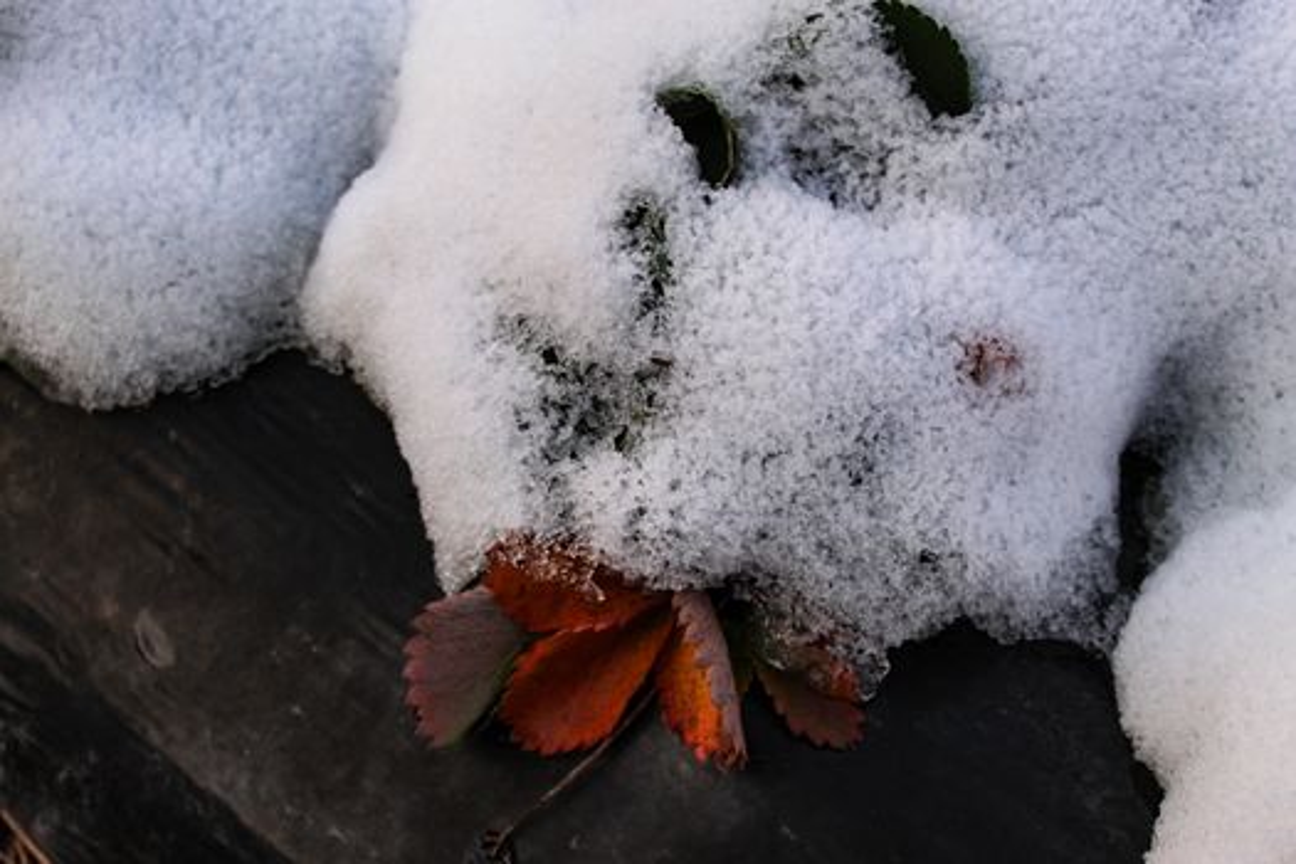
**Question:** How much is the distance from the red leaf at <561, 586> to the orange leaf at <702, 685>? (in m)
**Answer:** 0.040 m.

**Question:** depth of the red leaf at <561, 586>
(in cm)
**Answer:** 50.2 cm.

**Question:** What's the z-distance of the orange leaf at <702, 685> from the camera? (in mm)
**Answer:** 495 mm.

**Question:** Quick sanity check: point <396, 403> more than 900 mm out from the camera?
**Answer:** No.

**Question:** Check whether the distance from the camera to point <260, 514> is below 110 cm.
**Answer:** Yes.

